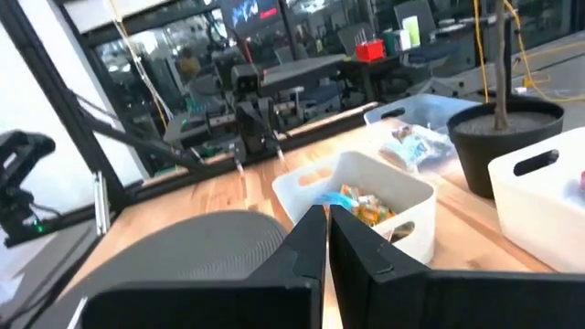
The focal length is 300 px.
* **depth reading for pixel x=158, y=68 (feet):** 12.3
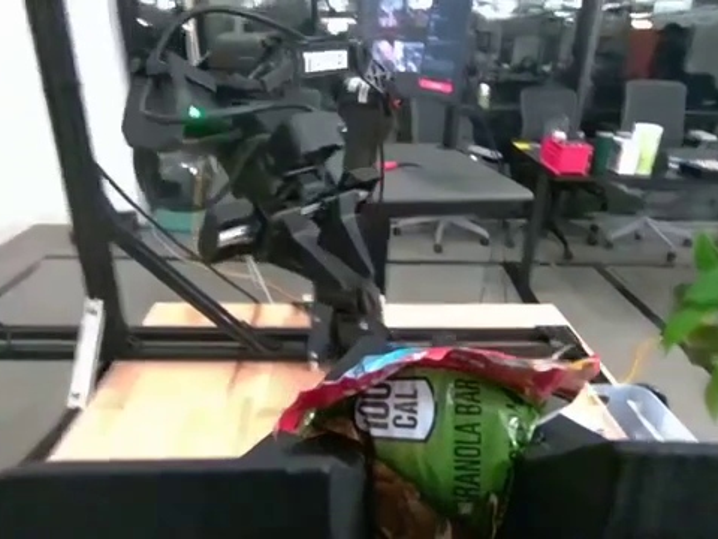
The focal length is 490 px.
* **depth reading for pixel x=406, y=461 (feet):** 0.2
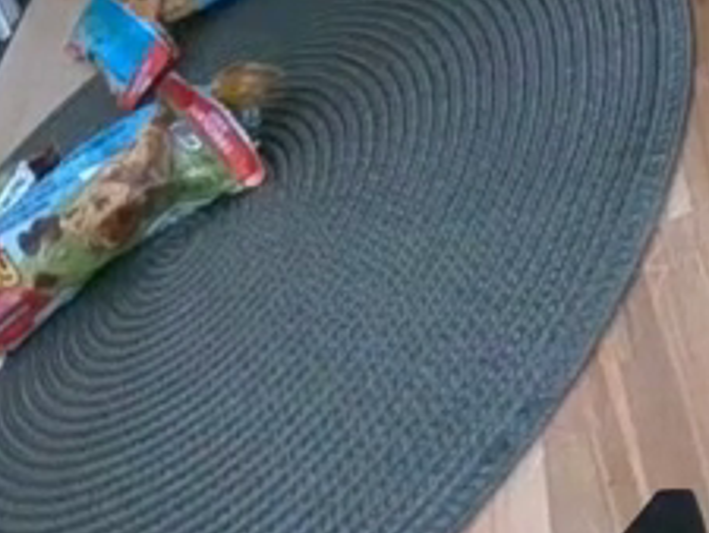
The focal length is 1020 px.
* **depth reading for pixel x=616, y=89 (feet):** 0.9
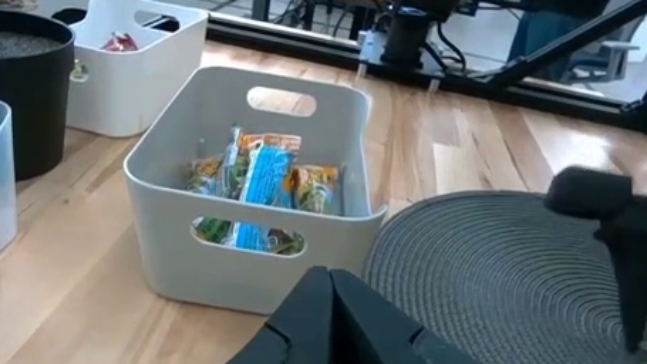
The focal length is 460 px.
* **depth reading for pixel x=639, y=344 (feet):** 1.0
